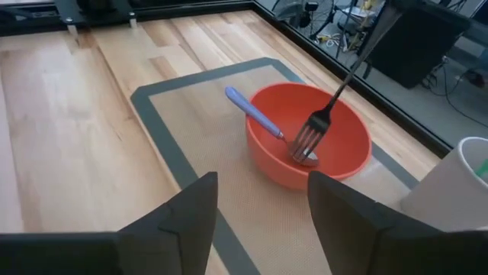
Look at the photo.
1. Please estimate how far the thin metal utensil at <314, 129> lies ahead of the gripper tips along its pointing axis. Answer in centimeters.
The forward distance from the fingertips along the approach axis to the thin metal utensil at <314, 129> is 17.6 cm.
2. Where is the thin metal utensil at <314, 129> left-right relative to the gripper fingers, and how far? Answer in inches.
Lining my fingers up with the thin metal utensil at <314, 129> takes a sideways move of 2.8 in to the right.
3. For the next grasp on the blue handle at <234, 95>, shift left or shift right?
With the gripper as reference, the blue handle at <234, 95> sits to the left.
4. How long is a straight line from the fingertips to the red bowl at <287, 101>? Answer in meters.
The red bowl at <287, 101> is located 0.252 m from the end effector's fingertips.
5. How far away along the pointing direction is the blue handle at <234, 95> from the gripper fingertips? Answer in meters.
The blue handle at <234, 95> lies ahead of the gripper tips, along the gripper axis, by 0.168 m.
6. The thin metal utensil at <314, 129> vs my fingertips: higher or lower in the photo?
The thin metal utensil at <314, 129> is higher in the photo.
